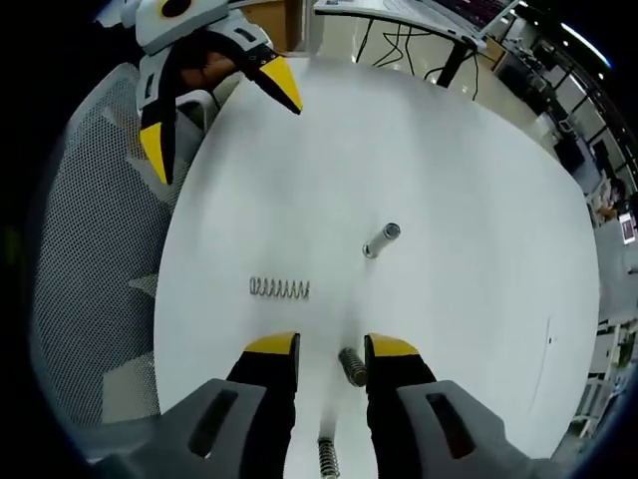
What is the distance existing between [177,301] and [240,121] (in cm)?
23.6

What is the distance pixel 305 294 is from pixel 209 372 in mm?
128

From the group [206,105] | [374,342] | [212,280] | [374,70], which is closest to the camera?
[374,342]

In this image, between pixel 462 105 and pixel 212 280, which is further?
pixel 462 105

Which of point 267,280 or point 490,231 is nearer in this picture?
point 267,280

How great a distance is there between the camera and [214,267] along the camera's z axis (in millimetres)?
183

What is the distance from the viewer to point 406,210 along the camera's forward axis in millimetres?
213

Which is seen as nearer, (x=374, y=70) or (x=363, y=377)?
(x=363, y=377)

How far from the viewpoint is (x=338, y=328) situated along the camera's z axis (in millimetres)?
177

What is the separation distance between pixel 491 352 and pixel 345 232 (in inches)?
9.38

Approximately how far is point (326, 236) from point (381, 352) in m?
0.130

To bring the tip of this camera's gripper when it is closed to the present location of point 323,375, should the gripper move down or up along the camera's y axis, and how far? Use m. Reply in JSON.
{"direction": "down", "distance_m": 0.058}

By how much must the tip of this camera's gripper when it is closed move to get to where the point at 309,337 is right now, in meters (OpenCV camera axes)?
(-0.020, 0.021, 0.047)

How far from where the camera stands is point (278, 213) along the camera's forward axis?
0.201 metres

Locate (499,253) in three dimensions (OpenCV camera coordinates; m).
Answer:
(0.228, 0.014, 0.209)

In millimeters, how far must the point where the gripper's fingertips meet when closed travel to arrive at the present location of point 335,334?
53

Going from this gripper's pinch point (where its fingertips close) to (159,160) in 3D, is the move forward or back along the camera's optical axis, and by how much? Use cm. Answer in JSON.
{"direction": "back", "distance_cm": 1.9}

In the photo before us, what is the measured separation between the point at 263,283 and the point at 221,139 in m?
0.193

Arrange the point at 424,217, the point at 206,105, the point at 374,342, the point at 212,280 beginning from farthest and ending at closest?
the point at 206,105 → the point at 424,217 → the point at 212,280 → the point at 374,342

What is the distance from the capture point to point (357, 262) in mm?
194

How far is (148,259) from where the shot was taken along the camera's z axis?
0.630 feet

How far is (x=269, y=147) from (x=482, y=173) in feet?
0.996

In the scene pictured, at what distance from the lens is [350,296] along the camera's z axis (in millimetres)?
185

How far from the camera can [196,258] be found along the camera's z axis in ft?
0.601

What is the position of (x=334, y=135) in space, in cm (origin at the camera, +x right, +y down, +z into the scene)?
(0.9, -13.2, 23.3)

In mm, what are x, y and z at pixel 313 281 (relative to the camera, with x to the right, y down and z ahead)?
(-12, 34, 186)

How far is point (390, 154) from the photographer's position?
232mm
